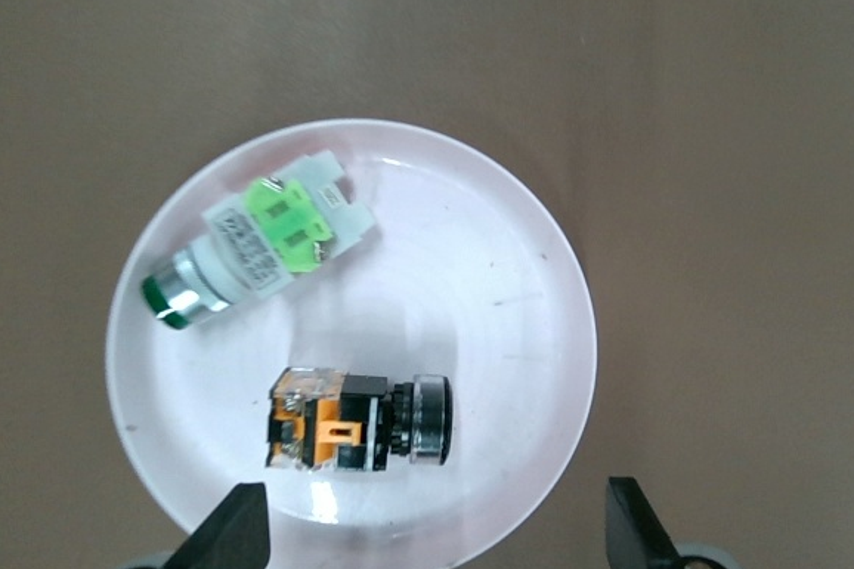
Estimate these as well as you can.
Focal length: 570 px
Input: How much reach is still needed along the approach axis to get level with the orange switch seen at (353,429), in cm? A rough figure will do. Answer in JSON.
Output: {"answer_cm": 4}
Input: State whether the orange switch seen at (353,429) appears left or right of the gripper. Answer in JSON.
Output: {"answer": "left"}
